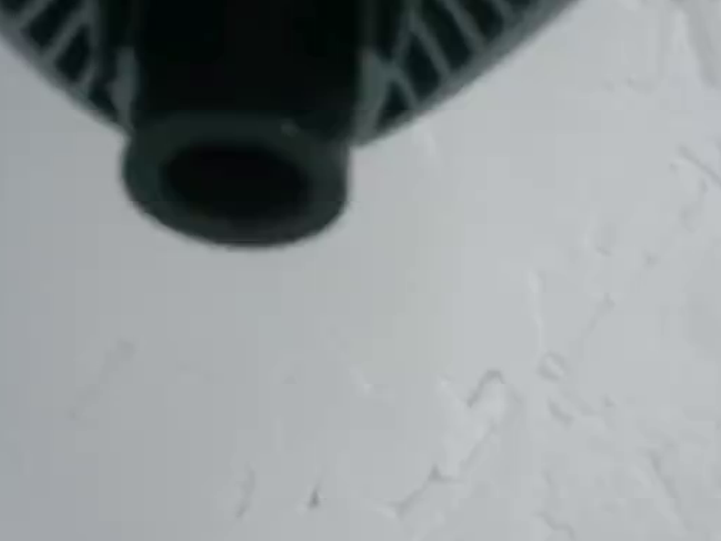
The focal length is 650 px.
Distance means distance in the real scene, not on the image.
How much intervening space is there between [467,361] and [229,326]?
73 mm

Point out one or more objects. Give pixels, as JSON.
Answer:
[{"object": "black sleeve", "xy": [236, 177]}]

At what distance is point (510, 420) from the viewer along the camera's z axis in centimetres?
19.5

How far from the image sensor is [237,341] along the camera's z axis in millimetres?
198

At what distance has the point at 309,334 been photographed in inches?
7.79

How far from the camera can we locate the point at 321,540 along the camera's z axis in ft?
0.630

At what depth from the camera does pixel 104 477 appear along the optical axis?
195mm

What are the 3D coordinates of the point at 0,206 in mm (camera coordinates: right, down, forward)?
(-109, -20, 202)

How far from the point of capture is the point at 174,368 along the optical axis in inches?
7.78

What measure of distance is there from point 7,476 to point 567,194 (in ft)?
0.609

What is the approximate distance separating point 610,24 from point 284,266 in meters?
0.130

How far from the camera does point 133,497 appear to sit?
0.638 feet

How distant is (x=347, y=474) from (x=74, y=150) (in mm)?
128

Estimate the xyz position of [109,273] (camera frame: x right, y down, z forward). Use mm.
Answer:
(-76, 1, 199)

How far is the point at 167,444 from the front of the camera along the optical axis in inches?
7.71
